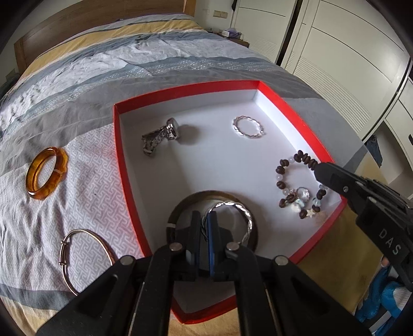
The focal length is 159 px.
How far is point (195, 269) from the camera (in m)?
0.068
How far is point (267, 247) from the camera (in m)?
0.124
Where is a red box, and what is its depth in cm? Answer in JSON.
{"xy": [124, 165], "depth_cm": 11.3}
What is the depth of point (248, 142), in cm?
18.3
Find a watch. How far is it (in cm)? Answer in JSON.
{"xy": [160, 135], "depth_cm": 16.4}
